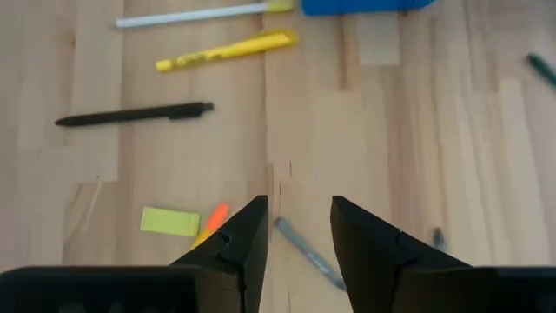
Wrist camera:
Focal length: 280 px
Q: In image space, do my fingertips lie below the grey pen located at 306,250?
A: Nope
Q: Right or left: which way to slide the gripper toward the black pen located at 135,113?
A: Left
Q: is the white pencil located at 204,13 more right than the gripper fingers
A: Nope
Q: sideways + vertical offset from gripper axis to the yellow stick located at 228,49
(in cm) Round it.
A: Left 6 cm / up 6 cm
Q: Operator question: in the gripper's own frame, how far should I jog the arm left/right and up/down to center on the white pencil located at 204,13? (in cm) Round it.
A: Left 8 cm / up 9 cm
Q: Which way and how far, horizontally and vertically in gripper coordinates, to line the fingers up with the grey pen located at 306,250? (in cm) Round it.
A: Right 2 cm / down 11 cm
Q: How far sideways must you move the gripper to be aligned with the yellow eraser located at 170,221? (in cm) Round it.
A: Left 10 cm
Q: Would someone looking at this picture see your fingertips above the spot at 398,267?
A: Yep
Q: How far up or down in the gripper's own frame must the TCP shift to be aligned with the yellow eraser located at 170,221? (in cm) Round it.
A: Down 8 cm
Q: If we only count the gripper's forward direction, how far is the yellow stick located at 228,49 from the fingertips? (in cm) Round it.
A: 19 cm
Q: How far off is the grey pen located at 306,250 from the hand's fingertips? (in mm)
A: 152 mm
